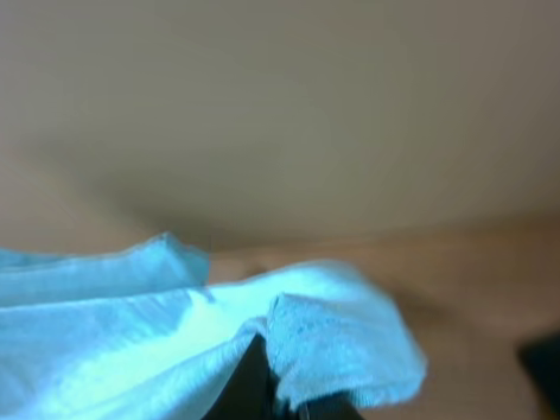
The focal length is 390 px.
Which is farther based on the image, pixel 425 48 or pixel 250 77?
pixel 250 77

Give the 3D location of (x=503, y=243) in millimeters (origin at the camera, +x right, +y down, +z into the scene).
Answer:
(315, 47, 537)

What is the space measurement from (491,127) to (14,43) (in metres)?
0.468

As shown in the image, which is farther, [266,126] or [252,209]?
[252,209]

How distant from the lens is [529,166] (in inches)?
16.59

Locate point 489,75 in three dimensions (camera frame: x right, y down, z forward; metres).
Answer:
(0.184, -0.118, 0.333)

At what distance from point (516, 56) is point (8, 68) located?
475mm

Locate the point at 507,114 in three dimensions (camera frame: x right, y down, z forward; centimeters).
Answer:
(21.8, -9.2, 36.5)

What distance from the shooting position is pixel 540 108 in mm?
356

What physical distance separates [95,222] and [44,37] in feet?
1.097

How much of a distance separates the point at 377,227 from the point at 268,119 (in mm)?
245

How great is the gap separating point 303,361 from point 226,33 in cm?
31.5

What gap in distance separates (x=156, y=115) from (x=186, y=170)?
89 mm

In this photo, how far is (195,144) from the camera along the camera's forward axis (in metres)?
0.445

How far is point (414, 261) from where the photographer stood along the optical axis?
0.571 m

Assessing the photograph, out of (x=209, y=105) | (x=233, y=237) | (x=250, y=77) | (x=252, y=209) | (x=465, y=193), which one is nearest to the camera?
(x=250, y=77)

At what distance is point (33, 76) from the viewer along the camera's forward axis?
388 mm

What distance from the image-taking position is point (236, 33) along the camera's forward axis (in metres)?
0.327

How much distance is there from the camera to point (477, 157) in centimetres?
41.7

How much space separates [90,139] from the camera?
458 millimetres

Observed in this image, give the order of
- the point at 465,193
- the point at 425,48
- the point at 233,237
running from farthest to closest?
the point at 233,237, the point at 465,193, the point at 425,48

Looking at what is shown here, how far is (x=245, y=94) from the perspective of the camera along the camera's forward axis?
37.9 centimetres

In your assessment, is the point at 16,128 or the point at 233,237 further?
the point at 233,237
